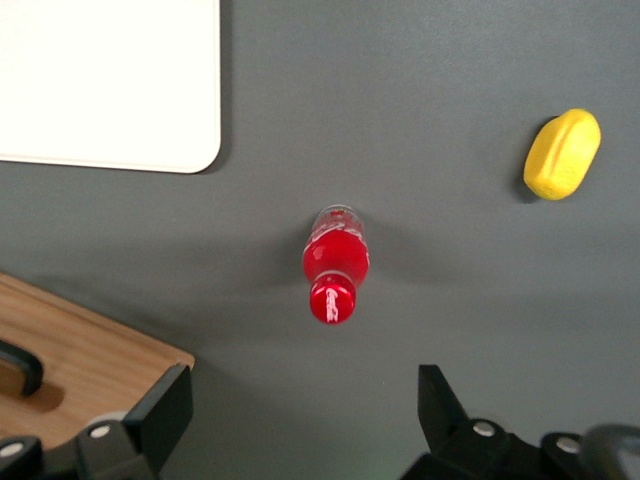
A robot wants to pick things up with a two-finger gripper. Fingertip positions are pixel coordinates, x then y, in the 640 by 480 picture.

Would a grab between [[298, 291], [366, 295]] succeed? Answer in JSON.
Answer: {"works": true}

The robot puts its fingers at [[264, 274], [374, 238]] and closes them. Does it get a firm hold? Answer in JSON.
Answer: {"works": false, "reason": "slips"}

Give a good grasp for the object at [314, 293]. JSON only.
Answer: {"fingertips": [[296, 283], [370, 285]]}

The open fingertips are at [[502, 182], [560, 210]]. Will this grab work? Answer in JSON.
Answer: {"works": false, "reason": "slips"}

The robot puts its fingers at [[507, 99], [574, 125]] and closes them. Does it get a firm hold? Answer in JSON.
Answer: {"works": false, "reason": "finger_hits_object"}

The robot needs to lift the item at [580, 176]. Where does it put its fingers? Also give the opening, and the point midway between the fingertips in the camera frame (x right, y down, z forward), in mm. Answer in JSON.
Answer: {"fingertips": [[514, 146], [591, 167]], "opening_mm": 77, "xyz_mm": [213, -78, 358]}

